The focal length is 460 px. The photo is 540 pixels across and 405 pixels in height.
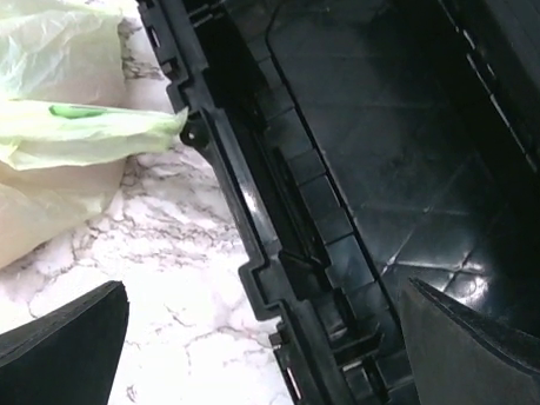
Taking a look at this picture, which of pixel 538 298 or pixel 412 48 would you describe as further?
pixel 412 48

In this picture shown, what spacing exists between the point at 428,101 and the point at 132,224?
0.25m

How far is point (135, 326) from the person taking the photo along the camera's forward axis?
0.37 meters

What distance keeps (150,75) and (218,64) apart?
13.2cm

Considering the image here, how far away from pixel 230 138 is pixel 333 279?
133 mm

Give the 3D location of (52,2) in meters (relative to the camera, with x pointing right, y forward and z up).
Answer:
(-0.160, 0.349, 0.146)

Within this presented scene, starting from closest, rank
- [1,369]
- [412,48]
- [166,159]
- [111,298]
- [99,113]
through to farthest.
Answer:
[1,369]
[111,298]
[99,113]
[412,48]
[166,159]

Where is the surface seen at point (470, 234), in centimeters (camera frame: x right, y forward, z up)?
(13.9, 31.6, -2.3)

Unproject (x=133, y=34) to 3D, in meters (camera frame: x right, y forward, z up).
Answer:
(-0.123, 0.426, 0.151)

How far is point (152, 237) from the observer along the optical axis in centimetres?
38.0

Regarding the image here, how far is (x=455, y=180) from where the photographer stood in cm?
32.6

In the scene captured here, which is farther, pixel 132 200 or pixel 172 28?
pixel 132 200

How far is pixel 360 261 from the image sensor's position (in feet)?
1.08

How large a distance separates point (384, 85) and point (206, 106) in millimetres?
152

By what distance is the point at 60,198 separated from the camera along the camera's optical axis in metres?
0.36

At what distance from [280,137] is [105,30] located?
0.510 ft

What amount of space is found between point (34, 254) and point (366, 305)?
288mm

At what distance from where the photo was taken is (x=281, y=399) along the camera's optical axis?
32.8cm

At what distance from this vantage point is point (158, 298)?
0.37 m

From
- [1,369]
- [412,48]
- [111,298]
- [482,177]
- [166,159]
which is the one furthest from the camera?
[166,159]

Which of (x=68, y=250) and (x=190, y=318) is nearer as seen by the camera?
(x=190, y=318)

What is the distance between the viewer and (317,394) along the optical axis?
22.1cm

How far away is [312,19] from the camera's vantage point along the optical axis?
379 millimetres
